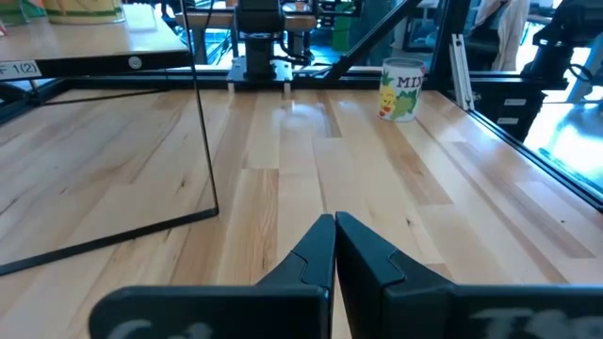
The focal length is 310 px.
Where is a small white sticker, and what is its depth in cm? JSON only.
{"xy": [17, 68], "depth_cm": 17.2}
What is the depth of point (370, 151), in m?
0.394
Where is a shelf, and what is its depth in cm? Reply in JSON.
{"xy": [66, 66], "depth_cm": 18.0}
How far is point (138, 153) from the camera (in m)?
0.377
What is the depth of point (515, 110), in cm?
63.4
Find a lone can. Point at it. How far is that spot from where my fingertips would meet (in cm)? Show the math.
Where the fingertips would meet: pixel (332, 226), depth ~ 11.0 cm
Lone can: pixel (402, 89), depth ~ 44.8 cm
Ahead = object depth - fingertip depth = 44.8 - 11.0 = 33.8 cm
Right of the fingertips ~ 13.5 cm
Down from the fingertips ~ -14.1 cm
Straight-line distance = sqrt(ahead**2 + right**2 + down**2) = sqrt(33.8**2 + 13.5**2 + (-14.1)**2) = 39.0 cm
